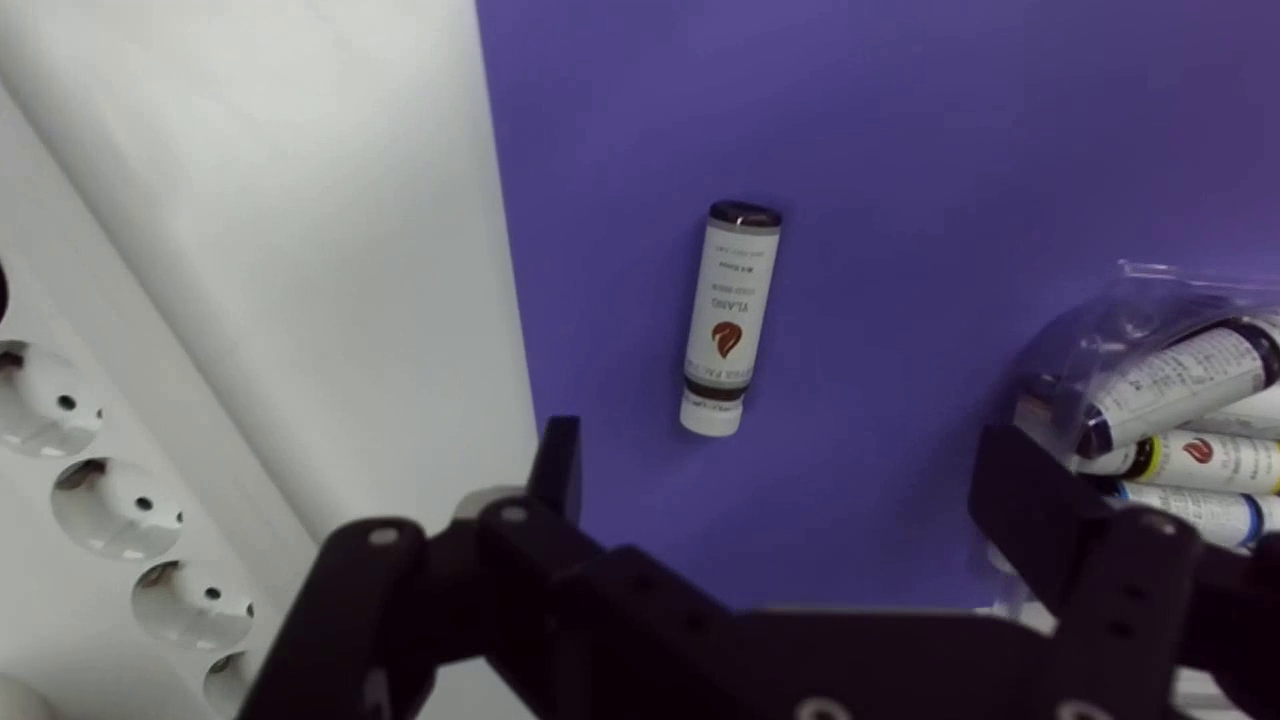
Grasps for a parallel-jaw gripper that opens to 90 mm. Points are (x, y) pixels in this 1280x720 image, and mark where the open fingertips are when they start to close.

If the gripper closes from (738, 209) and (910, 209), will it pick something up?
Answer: No

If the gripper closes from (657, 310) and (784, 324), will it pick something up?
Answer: Yes

